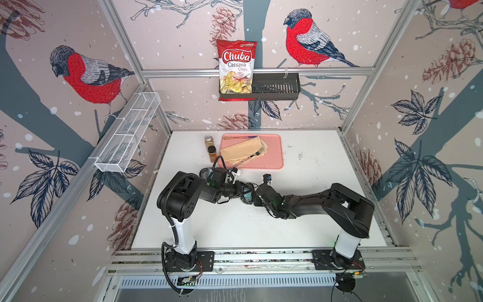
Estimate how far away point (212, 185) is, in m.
0.808
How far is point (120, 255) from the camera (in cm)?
77.8
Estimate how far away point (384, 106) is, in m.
0.877
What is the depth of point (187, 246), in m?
0.619
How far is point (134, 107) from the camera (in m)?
0.860
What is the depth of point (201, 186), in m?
0.559
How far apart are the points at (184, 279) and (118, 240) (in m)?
0.340
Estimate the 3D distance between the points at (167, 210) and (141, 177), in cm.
57.6
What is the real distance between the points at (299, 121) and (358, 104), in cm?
35.0
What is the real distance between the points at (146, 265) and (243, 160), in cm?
64.0
